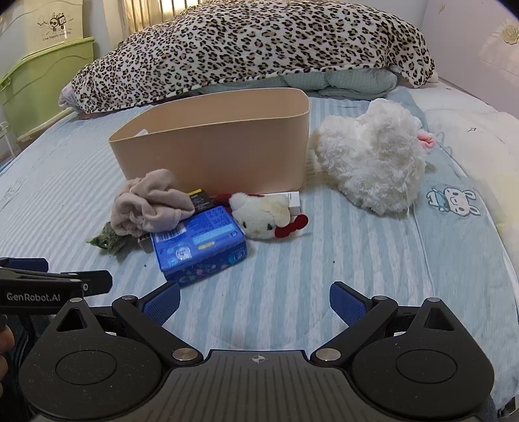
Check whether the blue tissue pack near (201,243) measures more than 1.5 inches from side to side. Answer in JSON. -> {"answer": true}
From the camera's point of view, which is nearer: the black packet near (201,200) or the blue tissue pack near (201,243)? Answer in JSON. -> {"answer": "blue tissue pack"}
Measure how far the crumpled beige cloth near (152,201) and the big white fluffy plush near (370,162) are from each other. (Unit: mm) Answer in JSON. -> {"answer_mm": 257}
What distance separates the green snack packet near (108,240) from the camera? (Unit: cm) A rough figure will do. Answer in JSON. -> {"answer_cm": 26}
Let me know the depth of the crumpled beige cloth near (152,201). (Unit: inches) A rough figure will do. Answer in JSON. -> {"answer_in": 9}
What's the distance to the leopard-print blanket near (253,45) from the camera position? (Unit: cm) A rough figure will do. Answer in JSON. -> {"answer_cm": 58}
